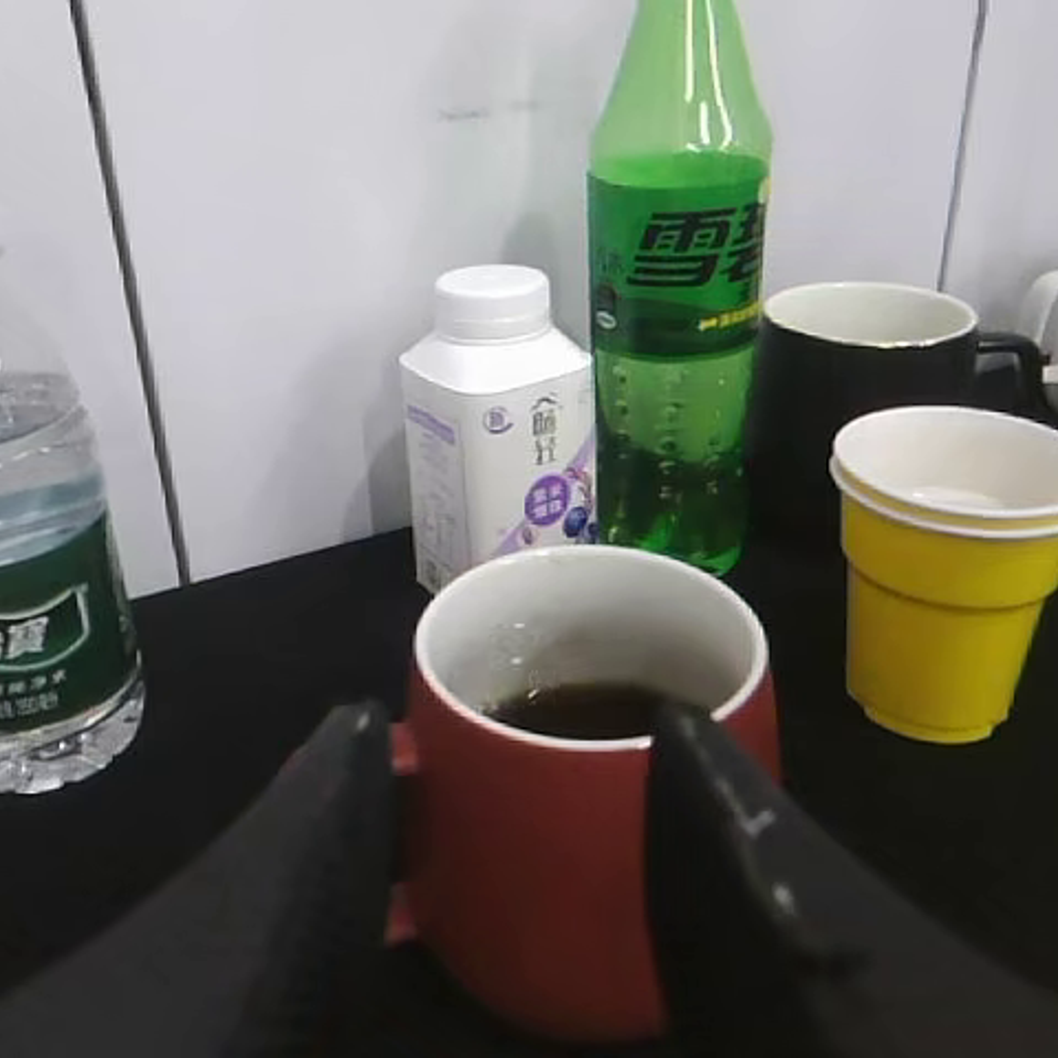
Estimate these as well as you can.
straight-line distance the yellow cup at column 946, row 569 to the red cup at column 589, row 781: 5.6 inches
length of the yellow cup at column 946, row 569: 4.0 inches
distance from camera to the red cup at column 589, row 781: 8.4 inches
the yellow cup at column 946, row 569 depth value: 11.8 inches
